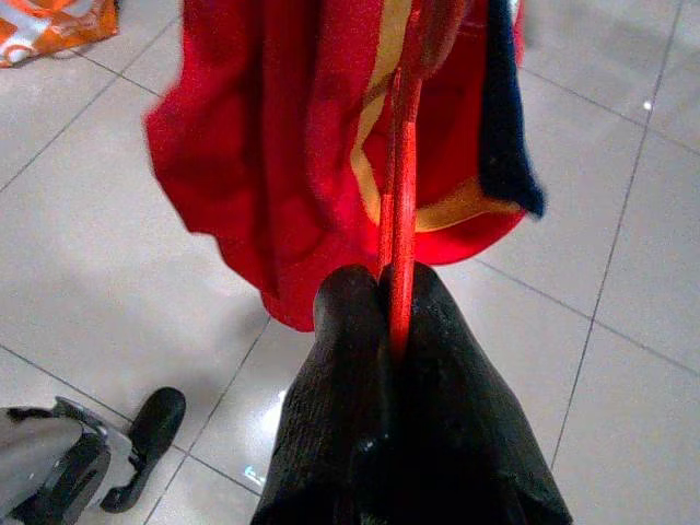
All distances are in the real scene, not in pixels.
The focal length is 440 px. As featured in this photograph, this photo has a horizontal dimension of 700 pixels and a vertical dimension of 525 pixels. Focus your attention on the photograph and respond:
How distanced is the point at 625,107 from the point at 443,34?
1.16 metres

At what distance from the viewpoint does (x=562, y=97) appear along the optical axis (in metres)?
1.00

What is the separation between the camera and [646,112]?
101.0cm

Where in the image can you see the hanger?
[400,207]

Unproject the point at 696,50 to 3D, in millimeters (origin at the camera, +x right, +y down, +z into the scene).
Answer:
(856, -514, 1089)

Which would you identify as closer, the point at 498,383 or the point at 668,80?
the point at 498,383

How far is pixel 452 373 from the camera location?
0.205 ft

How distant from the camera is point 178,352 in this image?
2.412 feet

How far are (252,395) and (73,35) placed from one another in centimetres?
80.0

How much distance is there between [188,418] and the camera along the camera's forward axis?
27.66 inches

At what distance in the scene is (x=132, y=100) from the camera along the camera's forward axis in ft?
2.95

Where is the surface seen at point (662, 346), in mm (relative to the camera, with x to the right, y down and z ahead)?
(590, 164, 828)

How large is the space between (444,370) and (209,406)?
728mm

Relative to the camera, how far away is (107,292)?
2.491ft

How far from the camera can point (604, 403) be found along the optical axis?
78.3 centimetres

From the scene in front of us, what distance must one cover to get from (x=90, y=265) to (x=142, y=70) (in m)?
0.43

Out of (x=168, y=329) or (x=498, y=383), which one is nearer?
(x=498, y=383)

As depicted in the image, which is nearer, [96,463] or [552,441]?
[96,463]
